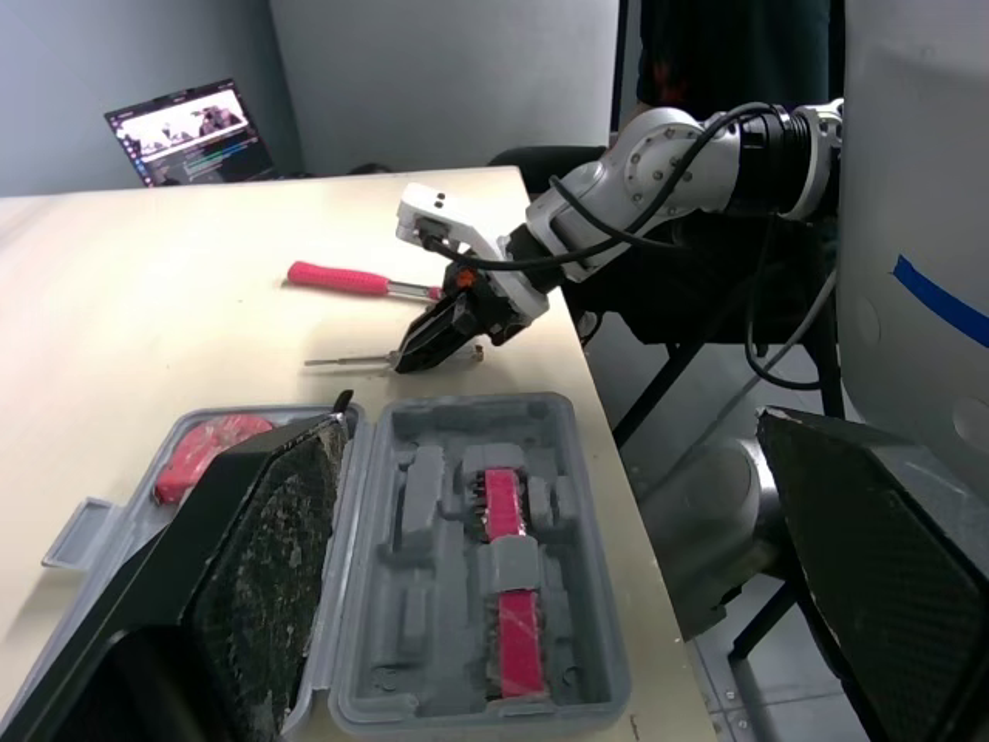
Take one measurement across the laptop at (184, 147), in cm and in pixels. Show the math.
Real size ≈ 19.1 cm
Endpoints: (132, 163), (255, 127)
Size in the image = √((255 - 132)² + (163 - 127)²) = 128 px
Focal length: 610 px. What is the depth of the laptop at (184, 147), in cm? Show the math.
Distance from the camera = focal length · real size / size in the image = 610 · 19.1 / 128 = 91.0 cm
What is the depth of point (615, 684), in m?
0.231
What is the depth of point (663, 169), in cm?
33.9
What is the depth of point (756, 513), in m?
0.396
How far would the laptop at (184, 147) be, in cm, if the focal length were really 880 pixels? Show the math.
Distance from the camera = focal length · real size / size in the image = 880 · 19.1 / 128 = 131.3 cm
